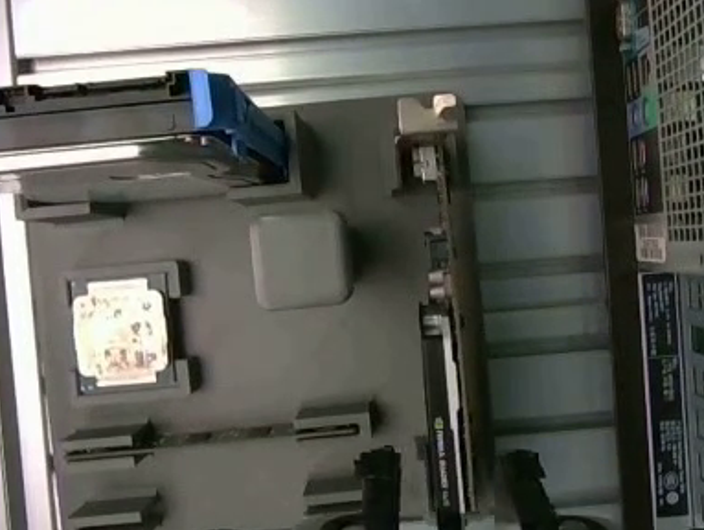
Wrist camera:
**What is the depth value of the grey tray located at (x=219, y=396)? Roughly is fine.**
363mm

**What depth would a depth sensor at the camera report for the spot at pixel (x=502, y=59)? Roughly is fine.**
354mm

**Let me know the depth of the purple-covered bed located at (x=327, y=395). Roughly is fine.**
no purple-covered bed visible

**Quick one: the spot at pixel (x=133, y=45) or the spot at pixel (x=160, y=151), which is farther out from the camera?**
the spot at pixel (x=133, y=45)

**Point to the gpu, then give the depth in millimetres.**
(x=445, y=396), 282mm

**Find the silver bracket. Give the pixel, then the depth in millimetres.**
(x=423, y=122), 235mm

